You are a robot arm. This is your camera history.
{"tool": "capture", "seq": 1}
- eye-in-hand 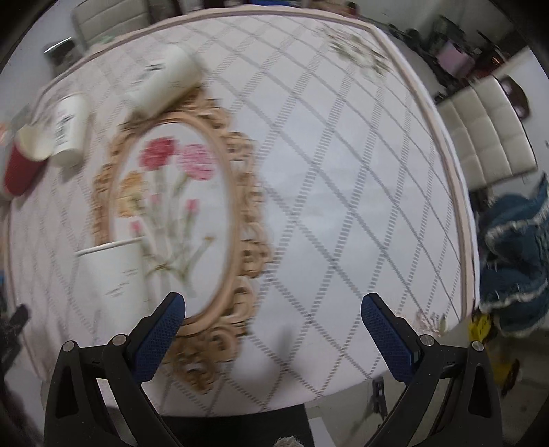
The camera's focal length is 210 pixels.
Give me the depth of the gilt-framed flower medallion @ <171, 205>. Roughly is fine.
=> 204 mm.
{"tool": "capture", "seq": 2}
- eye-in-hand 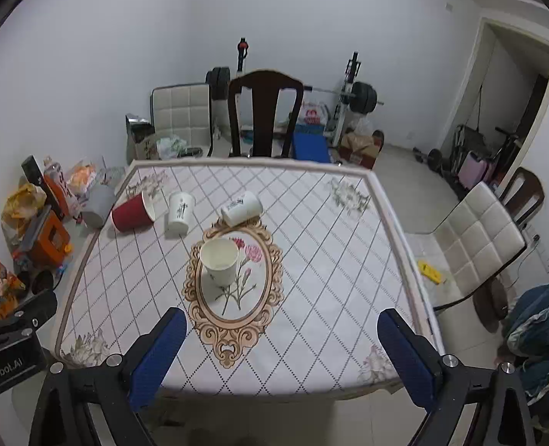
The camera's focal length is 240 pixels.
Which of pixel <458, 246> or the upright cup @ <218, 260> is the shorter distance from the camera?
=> The upright cup @ <218, 260>.
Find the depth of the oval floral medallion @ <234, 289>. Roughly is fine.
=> 480 mm.
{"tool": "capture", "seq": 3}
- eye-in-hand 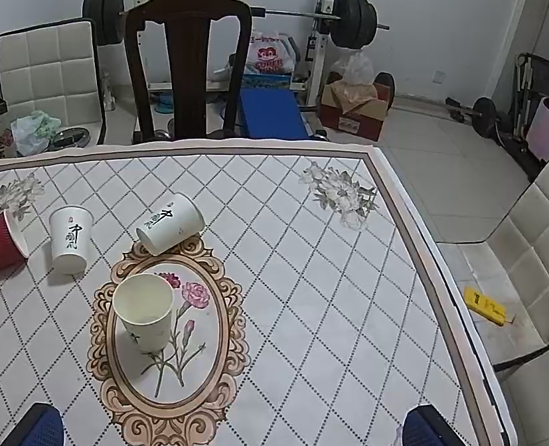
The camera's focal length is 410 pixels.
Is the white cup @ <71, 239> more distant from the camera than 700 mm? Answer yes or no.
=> No.
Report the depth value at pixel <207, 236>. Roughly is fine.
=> 666 mm.
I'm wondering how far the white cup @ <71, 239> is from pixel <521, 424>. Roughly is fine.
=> 1558 mm.
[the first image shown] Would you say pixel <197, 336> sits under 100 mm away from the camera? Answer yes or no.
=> No.
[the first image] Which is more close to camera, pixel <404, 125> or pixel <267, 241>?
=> Pixel <267, 241>.
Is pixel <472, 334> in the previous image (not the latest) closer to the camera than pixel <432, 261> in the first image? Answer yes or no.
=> No.
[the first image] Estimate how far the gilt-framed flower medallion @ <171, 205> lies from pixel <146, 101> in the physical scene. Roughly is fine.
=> 129 mm.
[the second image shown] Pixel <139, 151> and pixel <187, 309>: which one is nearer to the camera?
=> Pixel <187, 309>.
